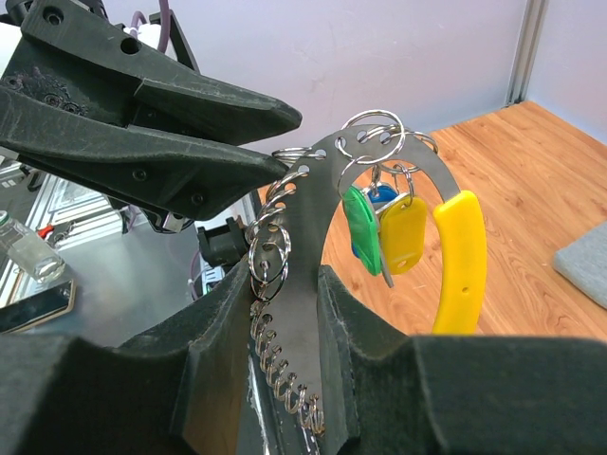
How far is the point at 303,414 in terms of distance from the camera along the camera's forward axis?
157 millimetres

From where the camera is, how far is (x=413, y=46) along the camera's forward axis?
801 millimetres

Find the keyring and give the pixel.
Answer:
[301,283]

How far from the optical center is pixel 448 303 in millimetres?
149

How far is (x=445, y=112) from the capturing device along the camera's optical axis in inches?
36.50

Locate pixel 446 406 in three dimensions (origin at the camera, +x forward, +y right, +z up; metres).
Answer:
(0.030, 0.012, -0.015)

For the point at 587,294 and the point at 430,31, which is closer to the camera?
the point at 587,294

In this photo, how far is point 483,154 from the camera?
2.605 ft

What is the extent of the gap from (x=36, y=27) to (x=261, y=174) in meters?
0.11

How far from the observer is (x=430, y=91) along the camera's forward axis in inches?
34.63

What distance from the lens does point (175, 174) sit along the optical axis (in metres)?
0.17

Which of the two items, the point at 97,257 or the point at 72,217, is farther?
the point at 72,217

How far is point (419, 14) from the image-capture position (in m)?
0.76

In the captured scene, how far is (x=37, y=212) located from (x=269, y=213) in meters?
1.11

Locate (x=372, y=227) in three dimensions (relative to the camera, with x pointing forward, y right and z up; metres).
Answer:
(0.140, 0.027, -0.001)

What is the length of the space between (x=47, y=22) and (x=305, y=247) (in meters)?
0.14

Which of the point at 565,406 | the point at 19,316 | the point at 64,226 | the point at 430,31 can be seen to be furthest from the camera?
the point at 64,226

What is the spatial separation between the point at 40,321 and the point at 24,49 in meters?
0.73
